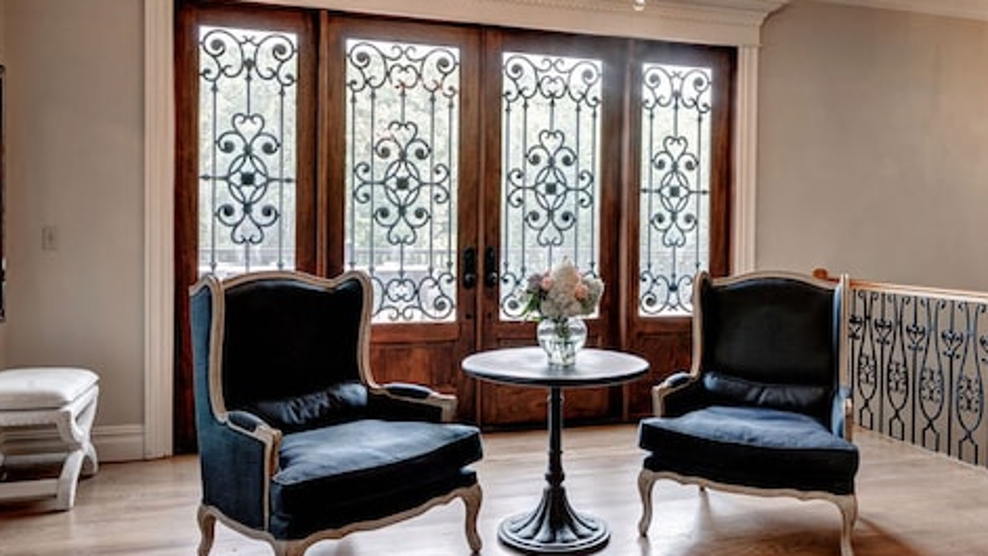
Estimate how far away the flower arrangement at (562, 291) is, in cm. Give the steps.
Edges: (524, 290), (604, 289)
Physical span: about 30.5 cm
Span in the image = sqrt((604 - 524)^2 + (290 - 289)^2) = 80 px
Focal length: about 870 px
Depth = focal length * physical span / span in the image = 870 * 30.5 / 80 = 331.7 cm
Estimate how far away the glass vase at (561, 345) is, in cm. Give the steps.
Edges: (537, 337), (586, 337)
Physical span: about 19.3 cm
Span in the image = 586 - 537 = 49 px
Depth = focal length * physical span / span in the image = 870 * 19.3 / 49 = 342.7 cm
